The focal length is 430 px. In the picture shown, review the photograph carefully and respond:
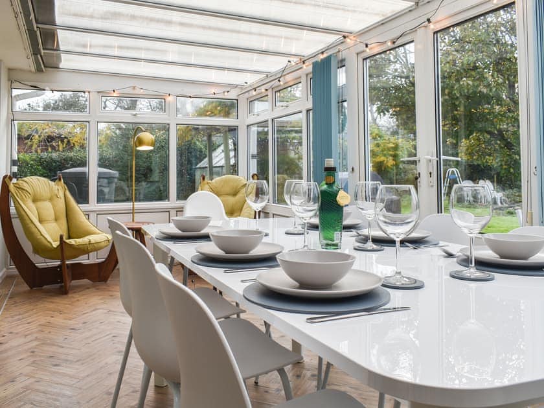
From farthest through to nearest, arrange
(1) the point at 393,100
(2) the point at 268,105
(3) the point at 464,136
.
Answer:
(2) the point at 268,105
(1) the point at 393,100
(3) the point at 464,136

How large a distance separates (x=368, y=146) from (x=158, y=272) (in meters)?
3.59

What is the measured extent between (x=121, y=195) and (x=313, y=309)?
5745 millimetres

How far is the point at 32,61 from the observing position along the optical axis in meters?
4.91

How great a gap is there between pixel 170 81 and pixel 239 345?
5.40 m

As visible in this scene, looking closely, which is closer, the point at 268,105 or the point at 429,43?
the point at 429,43

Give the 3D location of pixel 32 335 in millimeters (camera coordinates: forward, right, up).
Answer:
(3201, -1774, -969)

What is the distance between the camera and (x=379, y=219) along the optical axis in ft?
3.45

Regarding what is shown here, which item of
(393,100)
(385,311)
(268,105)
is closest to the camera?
(385,311)

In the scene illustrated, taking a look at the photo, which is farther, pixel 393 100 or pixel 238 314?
pixel 393 100

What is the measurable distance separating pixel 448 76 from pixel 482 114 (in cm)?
45

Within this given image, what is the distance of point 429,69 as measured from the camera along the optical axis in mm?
3393

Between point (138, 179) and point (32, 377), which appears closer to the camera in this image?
point (32, 377)

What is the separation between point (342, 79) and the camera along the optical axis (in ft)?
14.3

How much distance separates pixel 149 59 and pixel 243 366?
173 inches

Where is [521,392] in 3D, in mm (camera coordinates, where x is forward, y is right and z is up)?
(503, 289, -219)

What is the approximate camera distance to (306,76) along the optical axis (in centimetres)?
501

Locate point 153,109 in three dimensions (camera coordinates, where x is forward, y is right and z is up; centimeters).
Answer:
(629, -172, 137)

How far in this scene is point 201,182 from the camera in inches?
230

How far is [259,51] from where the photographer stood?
14.8 ft

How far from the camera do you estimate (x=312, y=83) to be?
4578 mm

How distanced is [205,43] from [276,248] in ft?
11.4

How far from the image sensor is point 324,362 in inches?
95.0
